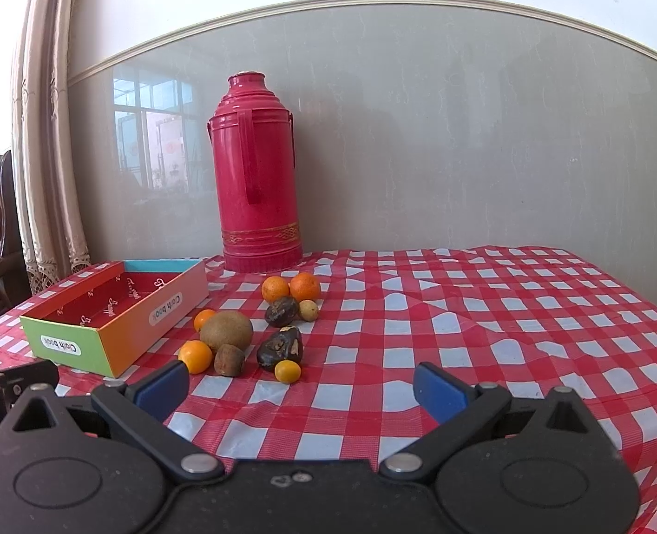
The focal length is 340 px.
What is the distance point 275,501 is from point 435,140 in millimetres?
640

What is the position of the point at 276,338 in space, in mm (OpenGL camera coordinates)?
(-45, -63, -297)

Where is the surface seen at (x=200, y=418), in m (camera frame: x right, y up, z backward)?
(-0.092, -0.110, -0.224)

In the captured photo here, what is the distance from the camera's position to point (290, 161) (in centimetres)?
54.8

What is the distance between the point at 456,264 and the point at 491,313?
175mm

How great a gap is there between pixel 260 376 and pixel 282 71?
0.557m

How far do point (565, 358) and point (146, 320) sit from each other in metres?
0.411

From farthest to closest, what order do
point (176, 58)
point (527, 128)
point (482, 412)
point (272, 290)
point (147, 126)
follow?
point (147, 126)
point (176, 58)
point (527, 128)
point (272, 290)
point (482, 412)

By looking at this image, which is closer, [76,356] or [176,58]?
[76,356]

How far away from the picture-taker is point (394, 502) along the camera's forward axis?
0.150 ft

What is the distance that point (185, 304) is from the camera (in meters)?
0.401

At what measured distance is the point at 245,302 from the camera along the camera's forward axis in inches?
17.32

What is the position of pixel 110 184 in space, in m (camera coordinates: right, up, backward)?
(-0.512, 0.202, -0.690)

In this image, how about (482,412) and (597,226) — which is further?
(597,226)

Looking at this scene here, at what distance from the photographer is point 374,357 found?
0.982ft

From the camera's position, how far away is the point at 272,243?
0.544 metres

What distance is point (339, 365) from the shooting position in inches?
11.42

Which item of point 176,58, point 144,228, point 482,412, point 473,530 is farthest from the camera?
point 144,228

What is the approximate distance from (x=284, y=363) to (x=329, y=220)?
1.382 feet

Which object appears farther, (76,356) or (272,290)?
(272,290)

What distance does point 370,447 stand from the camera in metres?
0.196

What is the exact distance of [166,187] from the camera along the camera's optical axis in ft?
2.219

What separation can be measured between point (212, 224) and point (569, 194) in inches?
29.30
